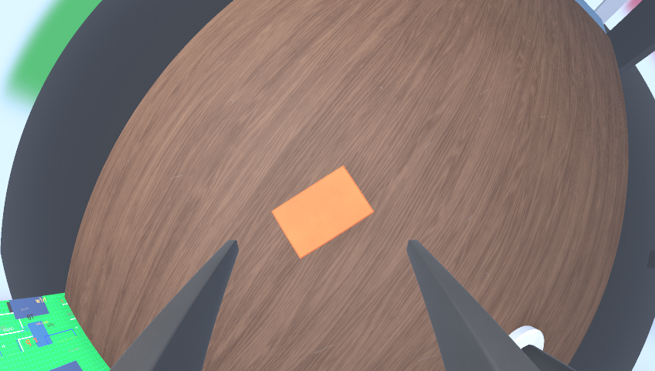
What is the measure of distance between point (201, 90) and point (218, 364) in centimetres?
37.1

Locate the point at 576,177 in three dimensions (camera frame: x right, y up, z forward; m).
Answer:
(0.403, 0.013, 0.233)

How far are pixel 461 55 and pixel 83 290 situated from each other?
0.764 meters

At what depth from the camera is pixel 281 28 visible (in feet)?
0.963

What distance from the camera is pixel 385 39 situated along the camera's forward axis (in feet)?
0.923

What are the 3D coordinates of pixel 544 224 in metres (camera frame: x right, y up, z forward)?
(0.300, -0.054, 0.228)

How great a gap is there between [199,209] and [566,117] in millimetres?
584

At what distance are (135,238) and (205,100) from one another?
22.1 centimetres

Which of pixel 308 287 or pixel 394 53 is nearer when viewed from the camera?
pixel 308 287

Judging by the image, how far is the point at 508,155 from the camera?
246 millimetres

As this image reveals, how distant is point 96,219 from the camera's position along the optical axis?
265 millimetres

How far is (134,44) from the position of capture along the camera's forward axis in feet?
3.939

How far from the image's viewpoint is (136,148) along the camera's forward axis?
0.912ft

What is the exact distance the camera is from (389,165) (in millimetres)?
253

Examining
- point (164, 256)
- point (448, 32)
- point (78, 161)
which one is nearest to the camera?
point (164, 256)

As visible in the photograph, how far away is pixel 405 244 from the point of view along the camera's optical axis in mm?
238

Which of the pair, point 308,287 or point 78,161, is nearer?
point 308,287
